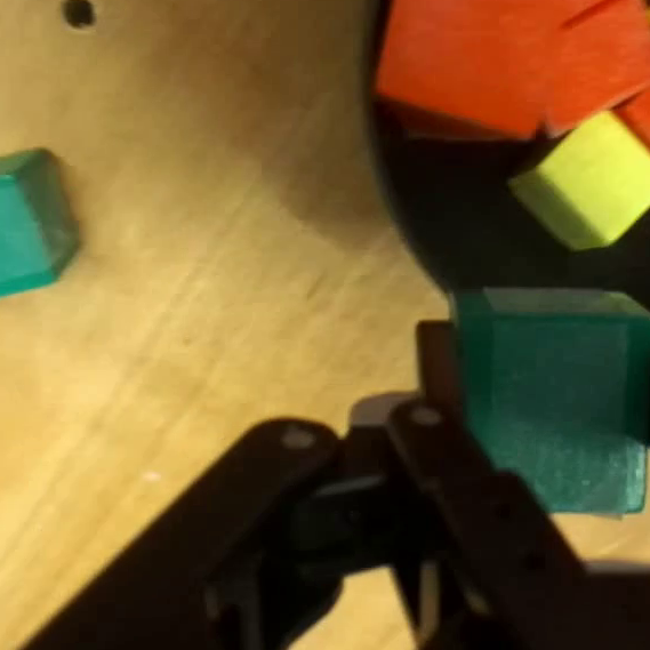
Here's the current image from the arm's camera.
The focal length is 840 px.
Question: If a spotlight sweeping sideways lit the green block at x=9, y=224 first and then the small yellow block at x=593, y=186, which way was it moving, left or right?
Answer: right

Question: Which appears later when sweeping across the photo from left to right, the small yellow block at x=593, y=186 or the green block at x=9, y=224?
Answer: the small yellow block

